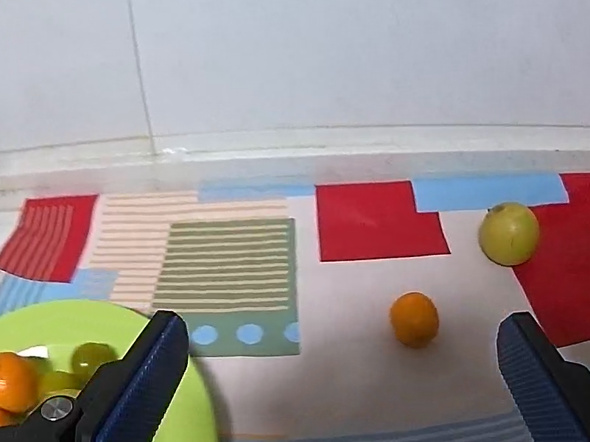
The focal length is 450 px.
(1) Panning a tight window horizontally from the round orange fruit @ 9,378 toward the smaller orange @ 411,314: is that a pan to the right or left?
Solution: right
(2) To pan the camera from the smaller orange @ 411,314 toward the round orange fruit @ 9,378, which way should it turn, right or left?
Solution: left
